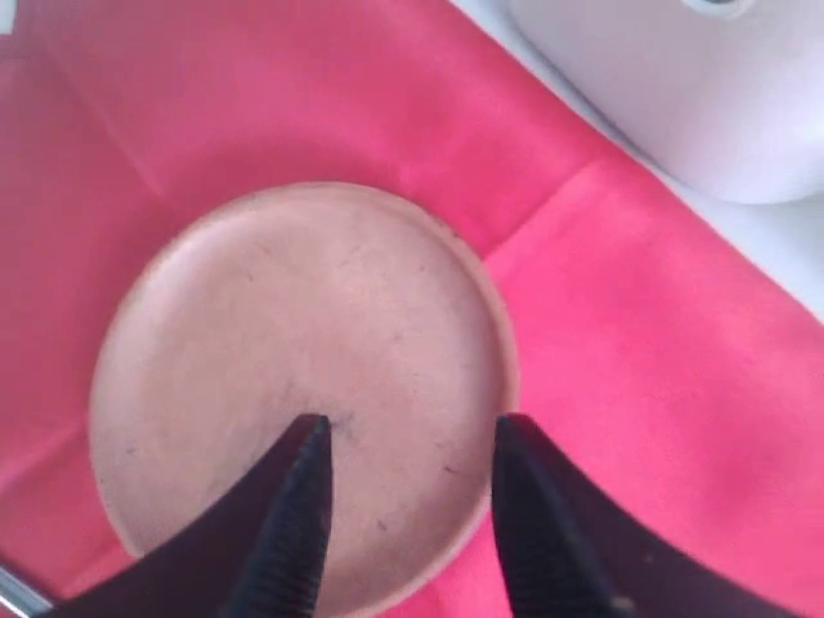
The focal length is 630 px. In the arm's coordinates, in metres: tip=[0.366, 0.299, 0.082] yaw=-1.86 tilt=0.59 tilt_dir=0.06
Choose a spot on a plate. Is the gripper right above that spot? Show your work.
Plate: pixel (283, 361)
Going straight down, the gripper lands at: (469, 439)
Error right in the image ≈ -0.066 m
Error up in the image ≈ 0.025 m
Image right, in the arm's axes = (cos(yaw), sin(yaw)) = (cos(-1.86), sin(-1.86)) = (-0.285, -0.958)
Image up, in the arm's axes = (-sin(yaw), cos(yaw)) = (0.958, -0.285)
Move = error right * image right + error up * image up = -0.066 * (-0.285, -0.958) + 0.025 * (0.958, -0.285) = (0.043, 0.056) m
New position = tip + move = (0.366, 0.299) + (0.043, 0.056) = (0.409, 0.355) m
Length of the move = sqrt(0.043^2 + 0.056^2) = 0.071 m
Lined up (within 0.02 m)? 0.071 >= 0.02, so no
